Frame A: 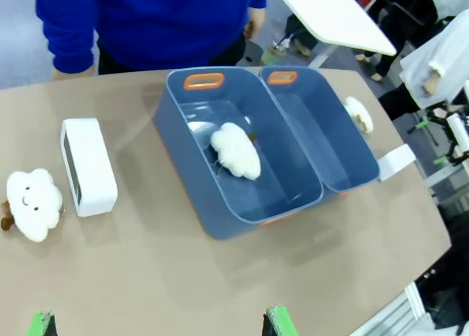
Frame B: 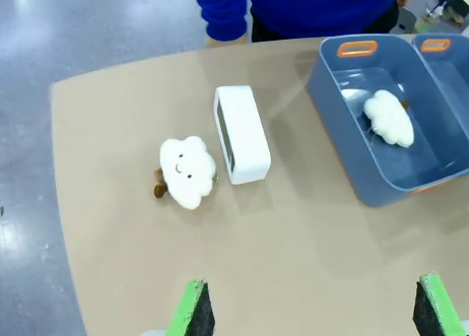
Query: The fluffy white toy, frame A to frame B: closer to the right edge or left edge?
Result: Right edge
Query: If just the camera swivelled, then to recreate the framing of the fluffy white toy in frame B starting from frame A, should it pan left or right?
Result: Left
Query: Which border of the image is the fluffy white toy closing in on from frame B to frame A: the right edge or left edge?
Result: Left edge
